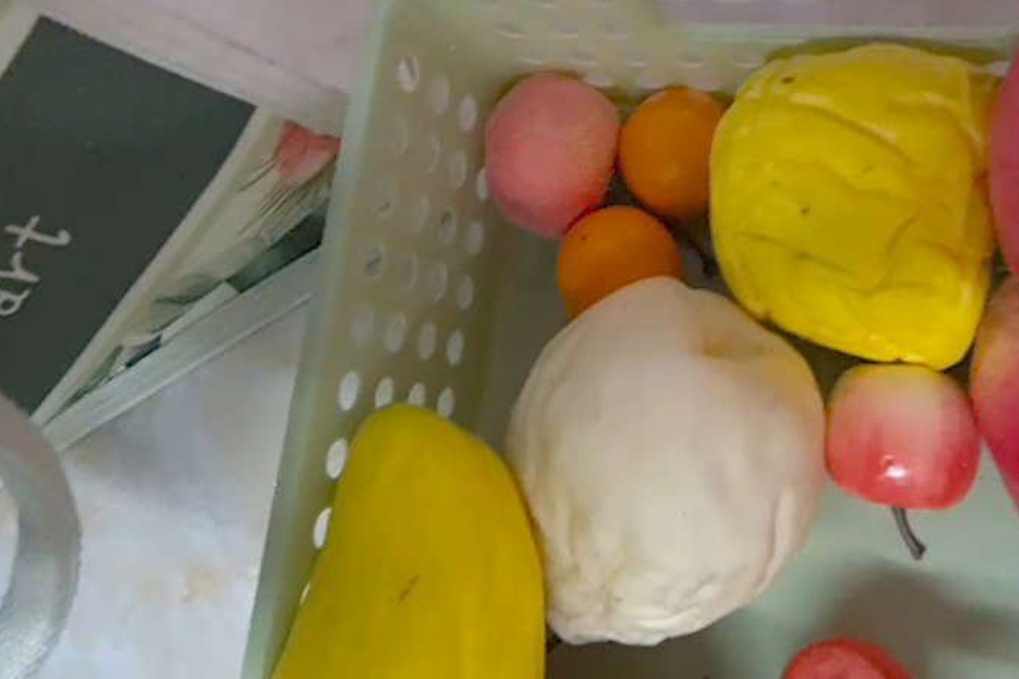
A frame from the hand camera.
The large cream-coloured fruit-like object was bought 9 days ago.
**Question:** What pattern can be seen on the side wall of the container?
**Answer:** Rows of small oval holes

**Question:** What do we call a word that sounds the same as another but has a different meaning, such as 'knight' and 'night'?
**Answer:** Such a word is called a homophone.

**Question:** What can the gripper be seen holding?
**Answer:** Nothing visible

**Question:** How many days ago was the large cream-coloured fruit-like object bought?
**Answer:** It was bought 9 days ago.

**Question:** Need to know the nearer one: the pale-green basket at <408, 315> or the cream fruit at <656, 453>.
**Answer:** the cream fruit

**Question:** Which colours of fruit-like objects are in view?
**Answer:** Yellow, orange, pink, red and cream

